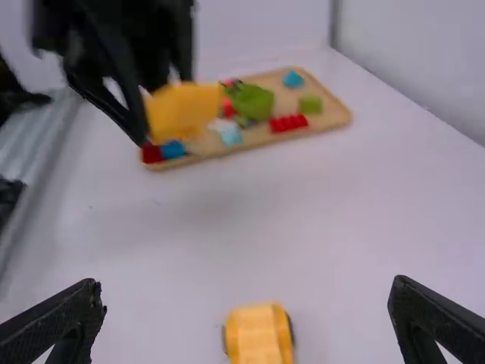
You point straight at the yellow car near column 258, row 335 after moving 0.4 inches to the right and 5.6 inches down.
Measured along the approach axis, the fingertips are short of the yellow car near column 258, row 335 by 3.7 inches.
